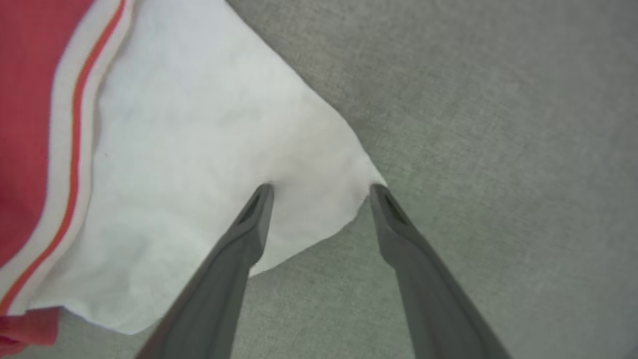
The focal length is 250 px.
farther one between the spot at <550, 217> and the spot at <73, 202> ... spot at <550, 217>
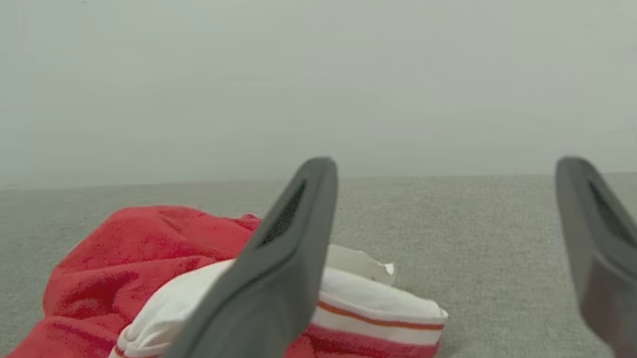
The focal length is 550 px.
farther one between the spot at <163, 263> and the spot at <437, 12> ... spot at <437, 12>
